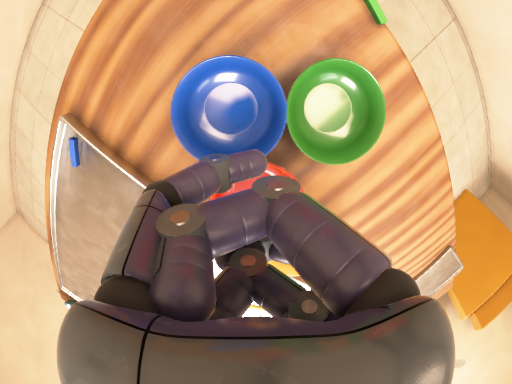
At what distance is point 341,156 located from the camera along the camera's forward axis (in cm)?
22.1

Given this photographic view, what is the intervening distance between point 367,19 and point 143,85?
0.30m

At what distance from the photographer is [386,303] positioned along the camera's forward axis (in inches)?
1.33

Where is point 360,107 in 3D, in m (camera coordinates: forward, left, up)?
(0.209, -0.131, 0.106)

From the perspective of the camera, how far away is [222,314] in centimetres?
7.6

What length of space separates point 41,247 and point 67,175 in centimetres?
269.6

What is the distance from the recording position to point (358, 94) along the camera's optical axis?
0.656ft

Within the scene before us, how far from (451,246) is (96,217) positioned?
952 mm

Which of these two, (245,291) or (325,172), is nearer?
(245,291)

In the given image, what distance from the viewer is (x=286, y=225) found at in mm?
65

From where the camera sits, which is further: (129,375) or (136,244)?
(136,244)

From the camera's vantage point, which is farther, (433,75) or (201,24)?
(433,75)

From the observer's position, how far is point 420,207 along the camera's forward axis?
31.5cm

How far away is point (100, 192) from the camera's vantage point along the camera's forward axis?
0.27 metres

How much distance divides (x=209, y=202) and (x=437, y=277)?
94.5cm

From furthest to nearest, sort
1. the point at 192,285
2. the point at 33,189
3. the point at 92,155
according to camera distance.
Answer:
the point at 33,189 → the point at 92,155 → the point at 192,285

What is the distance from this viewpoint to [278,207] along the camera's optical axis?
0.233ft

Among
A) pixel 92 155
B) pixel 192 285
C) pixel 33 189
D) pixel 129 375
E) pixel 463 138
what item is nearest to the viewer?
pixel 129 375

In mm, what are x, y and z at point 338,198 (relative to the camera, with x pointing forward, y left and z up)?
(297, -131, -10)

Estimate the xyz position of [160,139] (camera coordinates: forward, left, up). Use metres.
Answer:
(0.240, 0.129, 0.071)

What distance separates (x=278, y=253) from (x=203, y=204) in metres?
0.06

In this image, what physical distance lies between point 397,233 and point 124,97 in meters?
0.55

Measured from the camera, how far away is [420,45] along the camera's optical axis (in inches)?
24.84
